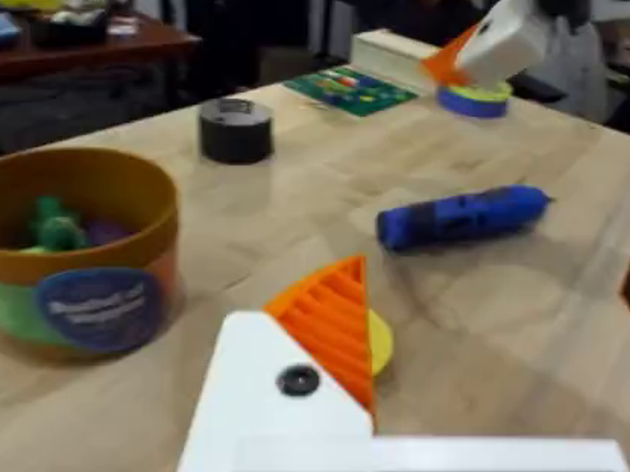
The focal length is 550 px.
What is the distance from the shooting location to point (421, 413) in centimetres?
36.8

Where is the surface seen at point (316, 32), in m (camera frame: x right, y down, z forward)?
(0.012, -0.924, 2.537)

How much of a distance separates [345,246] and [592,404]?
250 millimetres

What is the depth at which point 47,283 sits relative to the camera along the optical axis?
325 mm

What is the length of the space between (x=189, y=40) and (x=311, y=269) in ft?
3.536

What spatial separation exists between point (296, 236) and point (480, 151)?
0.355 m

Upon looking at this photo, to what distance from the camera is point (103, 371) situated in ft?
1.236

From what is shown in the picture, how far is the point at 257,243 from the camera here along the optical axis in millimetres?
516

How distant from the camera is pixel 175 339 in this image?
15.99 inches

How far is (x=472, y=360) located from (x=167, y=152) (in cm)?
42.0

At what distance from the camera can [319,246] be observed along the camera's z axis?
521 mm

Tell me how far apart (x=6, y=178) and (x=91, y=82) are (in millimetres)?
3110

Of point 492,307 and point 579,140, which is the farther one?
point 579,140

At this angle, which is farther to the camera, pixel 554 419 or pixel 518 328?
pixel 518 328

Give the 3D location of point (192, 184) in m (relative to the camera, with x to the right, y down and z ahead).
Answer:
(-0.128, -0.054, 0.597)

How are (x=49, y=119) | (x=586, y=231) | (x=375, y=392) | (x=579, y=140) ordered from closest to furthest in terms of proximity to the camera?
(x=375, y=392) → (x=586, y=231) → (x=579, y=140) → (x=49, y=119)

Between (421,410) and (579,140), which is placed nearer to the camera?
(421,410)

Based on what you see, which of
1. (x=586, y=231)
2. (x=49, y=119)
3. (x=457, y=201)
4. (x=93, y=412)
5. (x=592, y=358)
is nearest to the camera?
(x=93, y=412)

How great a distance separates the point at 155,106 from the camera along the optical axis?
9.949 feet

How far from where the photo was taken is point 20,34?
4.246ft

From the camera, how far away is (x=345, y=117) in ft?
2.637

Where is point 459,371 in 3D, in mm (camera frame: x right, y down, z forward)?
(108, 101, 403)

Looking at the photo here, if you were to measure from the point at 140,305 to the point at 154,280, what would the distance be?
0.064 feet
